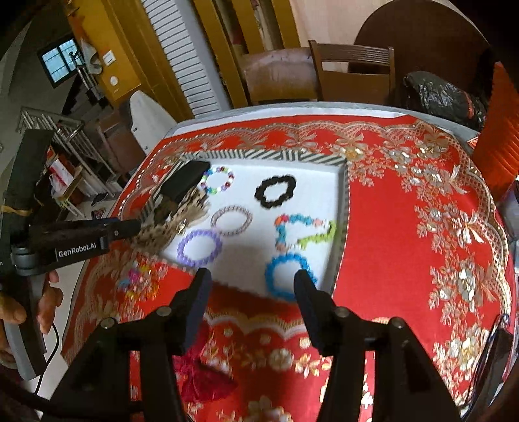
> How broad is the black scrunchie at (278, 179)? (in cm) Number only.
6.8
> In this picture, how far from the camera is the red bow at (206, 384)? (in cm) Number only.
16.4
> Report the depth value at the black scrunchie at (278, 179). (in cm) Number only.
32.4
